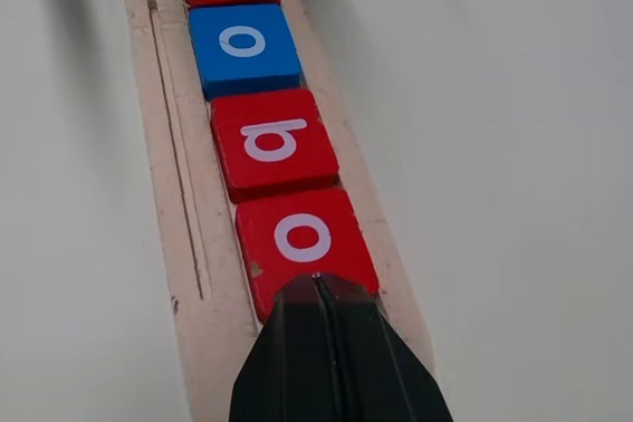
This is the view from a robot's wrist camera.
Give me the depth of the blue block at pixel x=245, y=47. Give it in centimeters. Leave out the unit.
13.9
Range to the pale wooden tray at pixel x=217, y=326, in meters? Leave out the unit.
0.110
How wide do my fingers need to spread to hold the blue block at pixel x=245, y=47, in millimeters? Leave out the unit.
32
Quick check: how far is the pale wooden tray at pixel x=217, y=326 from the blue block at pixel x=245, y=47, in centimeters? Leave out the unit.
8.8
